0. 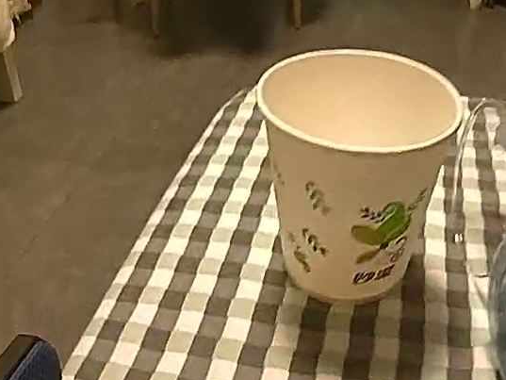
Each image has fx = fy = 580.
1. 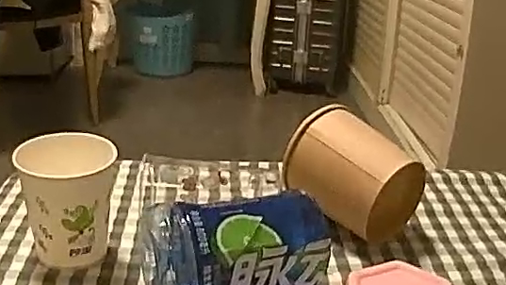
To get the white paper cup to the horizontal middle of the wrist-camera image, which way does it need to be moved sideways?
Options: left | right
right
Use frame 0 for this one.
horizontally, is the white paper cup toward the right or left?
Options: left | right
right
